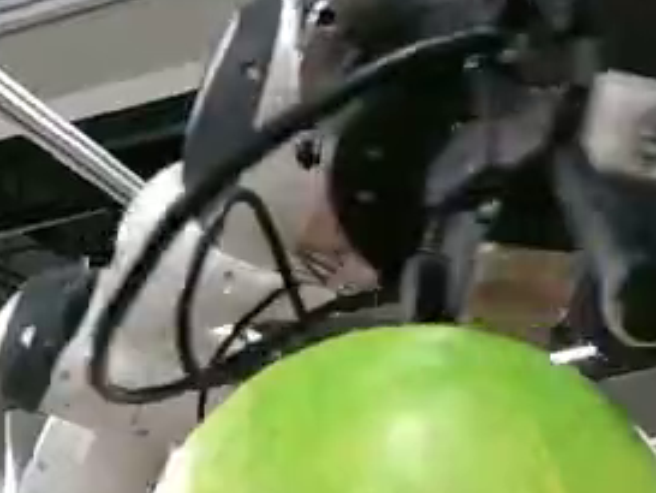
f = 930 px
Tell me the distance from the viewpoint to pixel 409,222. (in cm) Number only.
25.5
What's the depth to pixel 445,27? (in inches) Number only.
9.2
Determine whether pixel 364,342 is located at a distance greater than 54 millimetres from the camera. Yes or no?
Yes
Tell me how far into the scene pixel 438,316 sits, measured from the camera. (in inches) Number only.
8.9
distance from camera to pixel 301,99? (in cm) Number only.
26.5
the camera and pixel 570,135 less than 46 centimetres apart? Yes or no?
Yes
